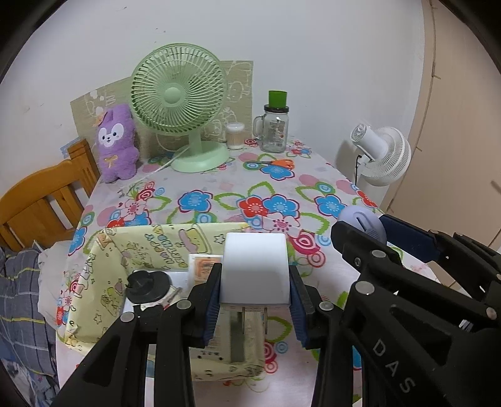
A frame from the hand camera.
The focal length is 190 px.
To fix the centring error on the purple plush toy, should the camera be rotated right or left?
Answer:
Left.
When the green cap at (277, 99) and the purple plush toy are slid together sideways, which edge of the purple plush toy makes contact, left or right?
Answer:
Right.
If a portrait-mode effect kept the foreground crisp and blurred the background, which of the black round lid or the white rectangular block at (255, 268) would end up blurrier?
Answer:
The black round lid.
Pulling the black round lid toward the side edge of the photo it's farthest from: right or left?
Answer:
Right.
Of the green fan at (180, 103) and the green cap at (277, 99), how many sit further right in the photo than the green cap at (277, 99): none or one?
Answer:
None.
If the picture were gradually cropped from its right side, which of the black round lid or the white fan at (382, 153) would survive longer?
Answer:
The black round lid.
